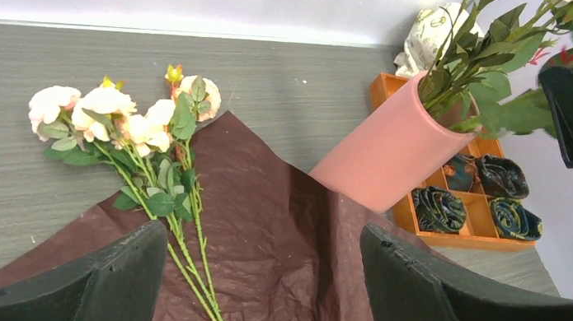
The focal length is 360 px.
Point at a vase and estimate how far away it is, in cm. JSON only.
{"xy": [400, 145], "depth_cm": 37.7}
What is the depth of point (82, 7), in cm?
59.2
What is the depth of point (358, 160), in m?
0.43
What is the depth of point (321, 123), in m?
0.67
